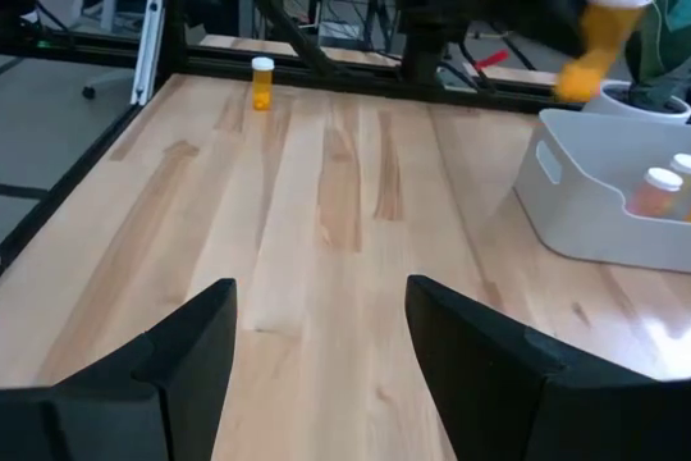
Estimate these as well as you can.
Horizontal side of the fingertips where the bottle at [649, 204] appears: right
Side of the white cap at [660, 178] the gripper is on (as seen in the image): left
